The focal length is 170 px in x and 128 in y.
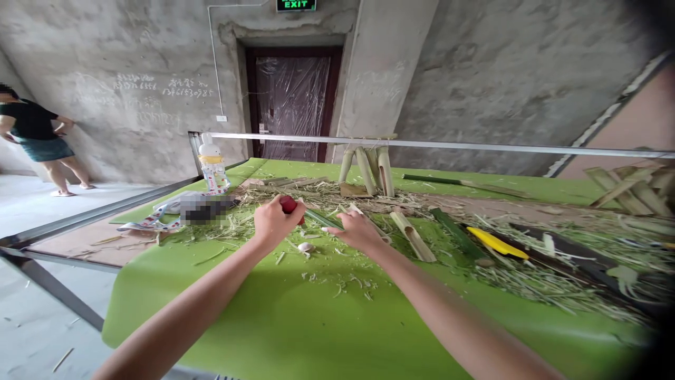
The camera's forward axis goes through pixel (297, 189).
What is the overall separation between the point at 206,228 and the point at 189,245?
2.58 inches

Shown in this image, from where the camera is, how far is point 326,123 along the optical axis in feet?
6.19

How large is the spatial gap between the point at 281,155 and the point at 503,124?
258.0 cm

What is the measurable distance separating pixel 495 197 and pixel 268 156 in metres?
2.10

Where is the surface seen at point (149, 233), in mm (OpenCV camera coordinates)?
(-336, 133, 382)

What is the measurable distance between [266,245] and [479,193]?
1.06 metres

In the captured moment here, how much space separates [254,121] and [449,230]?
7.284 ft

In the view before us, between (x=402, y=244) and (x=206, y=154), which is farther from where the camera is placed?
(x=206, y=154)

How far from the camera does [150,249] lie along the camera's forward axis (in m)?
0.33

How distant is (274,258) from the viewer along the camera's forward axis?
31.4 cm

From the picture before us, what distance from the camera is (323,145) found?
6.513 ft

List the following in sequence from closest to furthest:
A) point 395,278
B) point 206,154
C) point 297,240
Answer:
1. point 395,278
2. point 297,240
3. point 206,154

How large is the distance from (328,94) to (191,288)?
219.3cm

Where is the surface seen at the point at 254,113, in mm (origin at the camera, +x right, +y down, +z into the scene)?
(-506, -1197, 1997)

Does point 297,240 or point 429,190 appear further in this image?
point 429,190

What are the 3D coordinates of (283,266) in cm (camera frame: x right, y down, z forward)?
(-2.3, 17.9, 29.4)

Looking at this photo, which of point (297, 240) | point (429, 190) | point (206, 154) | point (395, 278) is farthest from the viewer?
point (429, 190)

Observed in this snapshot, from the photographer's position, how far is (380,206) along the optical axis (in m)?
0.57

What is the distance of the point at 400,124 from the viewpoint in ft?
6.92

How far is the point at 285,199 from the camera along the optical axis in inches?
11.24

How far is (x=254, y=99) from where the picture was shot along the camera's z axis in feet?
6.25

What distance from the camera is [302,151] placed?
7.058 ft

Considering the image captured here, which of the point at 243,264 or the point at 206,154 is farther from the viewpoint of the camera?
the point at 206,154
